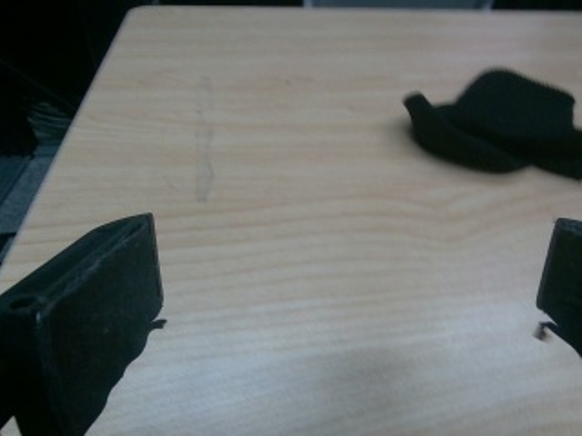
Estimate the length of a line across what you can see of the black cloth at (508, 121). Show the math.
Physical size ≈ 10.0 cm
Edges: (410, 113), (575, 127)
Apparent size = √((575 − 410)² + (127 − 113)²) = 166 px
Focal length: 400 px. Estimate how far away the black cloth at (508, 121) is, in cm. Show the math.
Depth = focal length × physical size / apparent size = 400 × 10.0 / 166 = 24.1 cm
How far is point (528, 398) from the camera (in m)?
0.135
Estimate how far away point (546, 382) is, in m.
0.140
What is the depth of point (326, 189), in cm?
21.3
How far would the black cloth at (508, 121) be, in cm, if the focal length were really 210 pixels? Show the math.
Depth = focal length × physical size / apparent size = 210 × 10.0 / 166 = 12.7 cm
